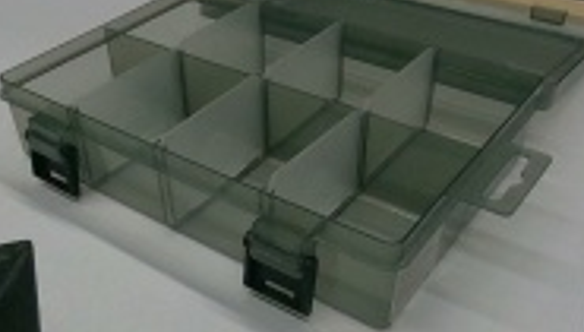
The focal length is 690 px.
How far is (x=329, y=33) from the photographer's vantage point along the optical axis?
32.7 cm

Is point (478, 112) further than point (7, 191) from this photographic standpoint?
Yes

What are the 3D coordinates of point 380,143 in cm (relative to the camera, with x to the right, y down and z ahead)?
(3.5, -0.8, 27.6)

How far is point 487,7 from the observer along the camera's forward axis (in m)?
0.439

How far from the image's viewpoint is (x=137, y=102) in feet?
0.991

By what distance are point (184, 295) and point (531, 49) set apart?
9.89 inches

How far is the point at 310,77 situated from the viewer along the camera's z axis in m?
0.326

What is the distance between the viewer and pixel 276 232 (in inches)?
8.90

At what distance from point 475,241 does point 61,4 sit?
1.089 ft

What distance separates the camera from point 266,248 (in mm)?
228

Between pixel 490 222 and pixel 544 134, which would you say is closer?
pixel 490 222

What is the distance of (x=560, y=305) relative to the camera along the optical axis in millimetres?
242

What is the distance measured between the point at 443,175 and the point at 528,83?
0.219ft

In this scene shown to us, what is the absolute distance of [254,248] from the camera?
231 mm

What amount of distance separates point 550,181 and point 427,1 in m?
0.188

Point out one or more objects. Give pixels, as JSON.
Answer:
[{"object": "box", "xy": [301, 147]}]

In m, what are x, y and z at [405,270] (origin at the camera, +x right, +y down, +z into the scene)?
(0.036, 0.033, 0.218)

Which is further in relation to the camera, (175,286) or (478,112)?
(478,112)
